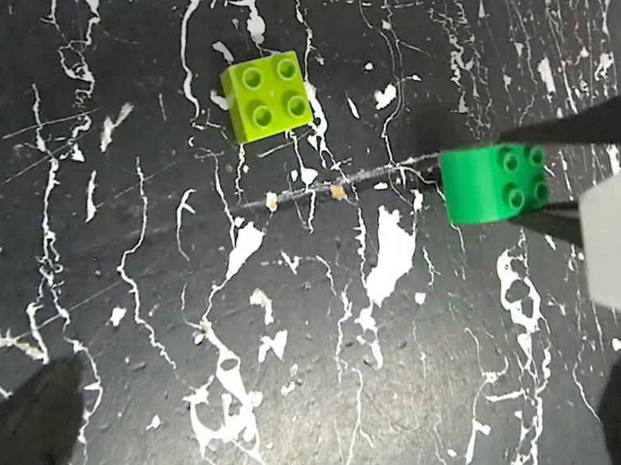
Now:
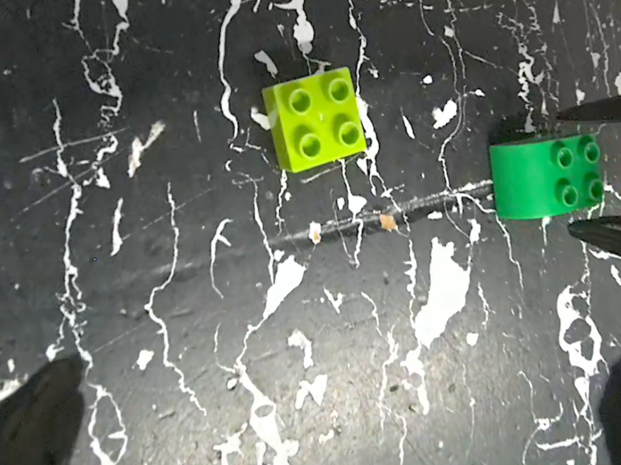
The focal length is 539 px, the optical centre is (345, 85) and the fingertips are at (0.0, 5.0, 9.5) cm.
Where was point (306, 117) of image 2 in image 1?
[258, 93]
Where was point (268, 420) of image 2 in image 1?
[233, 373]
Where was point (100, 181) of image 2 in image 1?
[75, 155]
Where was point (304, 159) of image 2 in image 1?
[257, 128]
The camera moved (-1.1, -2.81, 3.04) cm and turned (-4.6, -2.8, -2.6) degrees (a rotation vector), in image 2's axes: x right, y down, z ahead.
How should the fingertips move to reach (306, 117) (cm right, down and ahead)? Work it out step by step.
In image 1: (258, 93)
Lens distortion: small
With the camera's turn undone = (258, 93) rotated by (4.6, 2.8, 2.6) degrees = (285, 46)
Disparity in y = 46 - 117 = -71 px
Pixels from centre = 46 - 85 = -39 px
Depth = (focal length * move down - pixels from centre * move ahead) / disparity = (539 * (-2.81) - (-39) * 3.04) / (-71) = (-1514.59 - (-118.56)) / (-71) = -1396.03 / (-71) = 19.7 cm
Right of the camera = (x - centre x) * depth / focal length = (306 - 345) * 19.7 / 539 = -1.4 cm
Down from the camera = (y - centre y) * depth / focal length = (117 - 85) * 19.7 / 539 = 1.2 cm
Offset = (right, down, depth) - fingertips = (-1.4, 1.2, 19.7) - (0.0, 5.0, 9.5) = (-1.4, -3.8, 10.2) cm
Would closing now pinch that exact spot? no
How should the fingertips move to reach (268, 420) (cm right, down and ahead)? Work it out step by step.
In image 1: (233, 373)
Lens distortion: small
With the camera's turn undone = (233, 373) rotated by (4.6, 2.8, 2.6) degrees = (253, 313)
Disparity in y = 313 - 420 = -107 px
Pixels from centre = 313 - 85 = 228 px
Depth = (focal length * move down - pixels from centre * move ahead) / disparity = (539 * (-2.81) - 228 * 3.04) / (-107) = (-1514.59 - 693.12) / (-107) = -2207.71 / (-107) = 20.6 cm
Right of the camera ≈ -2.9 cm
Down from the camera ≈ 12.0 cm
Offset = (right, down, depth) - fingertips = (-2.9, 12.0, 20.6) - (0.0, 5.0, 9.5) = (-2.9, 7.0, 11.1) cm
Would closing now pinch that exact spot? no
